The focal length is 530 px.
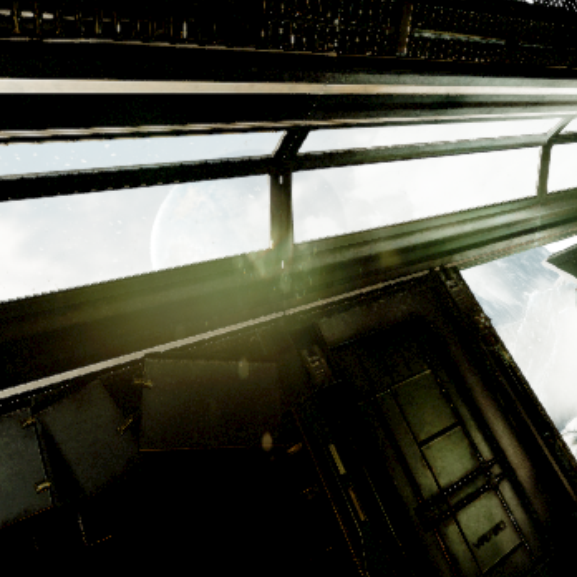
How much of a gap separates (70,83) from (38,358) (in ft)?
5.59

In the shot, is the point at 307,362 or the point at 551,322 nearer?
the point at 307,362

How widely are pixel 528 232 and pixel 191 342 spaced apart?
165 inches

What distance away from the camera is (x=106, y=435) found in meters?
3.50

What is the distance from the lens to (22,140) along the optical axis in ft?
8.98

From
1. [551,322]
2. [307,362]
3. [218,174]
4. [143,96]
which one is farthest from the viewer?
[551,322]

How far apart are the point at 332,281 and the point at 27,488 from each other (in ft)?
8.22

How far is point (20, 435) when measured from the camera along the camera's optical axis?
335 cm

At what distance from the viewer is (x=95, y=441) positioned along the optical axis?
346 centimetres

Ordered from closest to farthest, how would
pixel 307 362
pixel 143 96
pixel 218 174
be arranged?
1. pixel 143 96
2. pixel 218 174
3. pixel 307 362

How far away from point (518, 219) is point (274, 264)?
3.24m

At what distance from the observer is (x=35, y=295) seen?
328cm

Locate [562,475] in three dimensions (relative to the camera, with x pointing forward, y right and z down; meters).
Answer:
(4.42, 2.30, 1.53)

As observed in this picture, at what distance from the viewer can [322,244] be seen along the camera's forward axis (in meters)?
4.34

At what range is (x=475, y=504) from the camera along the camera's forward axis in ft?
14.0

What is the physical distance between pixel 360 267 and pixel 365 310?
387 mm

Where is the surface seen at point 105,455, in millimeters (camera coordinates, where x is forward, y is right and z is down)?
(3450, -1080, 973)

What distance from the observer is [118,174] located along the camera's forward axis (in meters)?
3.29

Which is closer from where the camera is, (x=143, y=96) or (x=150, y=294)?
(x=143, y=96)

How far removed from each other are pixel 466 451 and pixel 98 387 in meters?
2.92

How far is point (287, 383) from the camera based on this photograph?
13.5 ft

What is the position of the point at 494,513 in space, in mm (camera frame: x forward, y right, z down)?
(4302, 1659, 1756)

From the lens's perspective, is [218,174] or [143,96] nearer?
[143,96]
